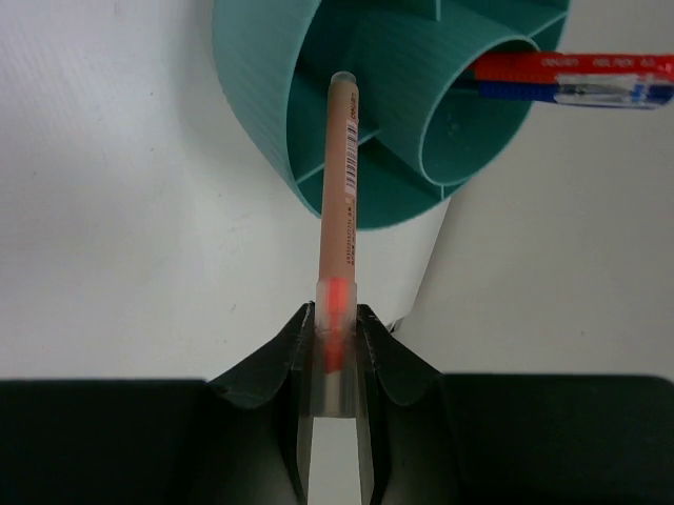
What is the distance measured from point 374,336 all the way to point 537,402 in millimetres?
73

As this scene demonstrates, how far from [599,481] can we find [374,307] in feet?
1.595

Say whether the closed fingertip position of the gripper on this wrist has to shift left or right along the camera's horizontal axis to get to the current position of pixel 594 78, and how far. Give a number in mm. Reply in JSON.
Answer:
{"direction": "right", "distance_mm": 88}

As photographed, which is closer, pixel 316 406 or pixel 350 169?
pixel 316 406

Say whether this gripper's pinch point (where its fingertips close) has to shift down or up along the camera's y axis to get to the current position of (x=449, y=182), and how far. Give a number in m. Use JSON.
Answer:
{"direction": "up", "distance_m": 0.050}

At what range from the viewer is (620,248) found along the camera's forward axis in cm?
30.4

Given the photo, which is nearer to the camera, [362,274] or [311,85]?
[311,85]

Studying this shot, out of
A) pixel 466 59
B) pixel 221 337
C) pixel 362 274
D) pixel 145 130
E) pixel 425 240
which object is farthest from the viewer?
pixel 425 240

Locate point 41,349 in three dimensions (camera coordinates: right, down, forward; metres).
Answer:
(-0.194, 0.066, 0.272)

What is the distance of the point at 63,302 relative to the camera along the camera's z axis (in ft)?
0.842

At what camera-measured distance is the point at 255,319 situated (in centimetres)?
38.5

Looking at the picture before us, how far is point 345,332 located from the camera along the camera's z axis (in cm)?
12.1

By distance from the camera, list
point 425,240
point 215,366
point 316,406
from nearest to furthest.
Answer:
1. point 316,406
2. point 215,366
3. point 425,240

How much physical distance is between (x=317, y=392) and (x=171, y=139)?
6.69 inches

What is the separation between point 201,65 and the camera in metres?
0.207

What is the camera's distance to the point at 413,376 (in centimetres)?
7.8

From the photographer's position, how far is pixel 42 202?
0.687 ft

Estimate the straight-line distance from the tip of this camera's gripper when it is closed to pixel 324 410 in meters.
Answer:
0.043

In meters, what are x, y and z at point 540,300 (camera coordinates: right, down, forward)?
(0.194, 0.046, 0.387)

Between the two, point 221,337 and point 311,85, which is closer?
point 311,85

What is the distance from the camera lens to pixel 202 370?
395 mm

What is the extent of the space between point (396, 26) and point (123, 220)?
183mm

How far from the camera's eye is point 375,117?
167mm

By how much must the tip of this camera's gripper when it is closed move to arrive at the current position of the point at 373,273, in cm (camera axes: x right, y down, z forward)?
(4.3, 0.3, 29.8)

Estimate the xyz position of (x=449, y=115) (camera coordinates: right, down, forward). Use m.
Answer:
(0.055, -0.064, 0.196)

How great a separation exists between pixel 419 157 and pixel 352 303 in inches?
2.52

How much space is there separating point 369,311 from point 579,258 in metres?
0.283
